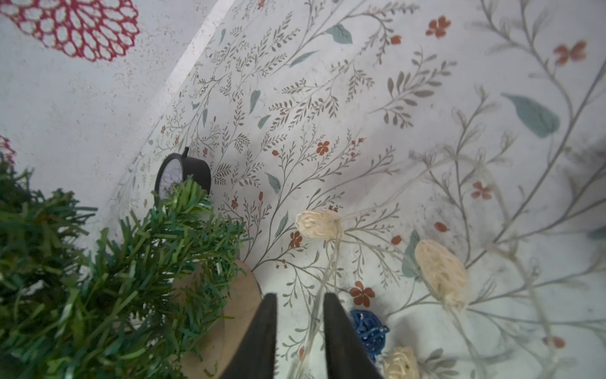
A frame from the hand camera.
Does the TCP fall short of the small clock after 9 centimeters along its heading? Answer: Yep
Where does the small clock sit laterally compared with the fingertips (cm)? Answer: Left: 17.4 centimeters
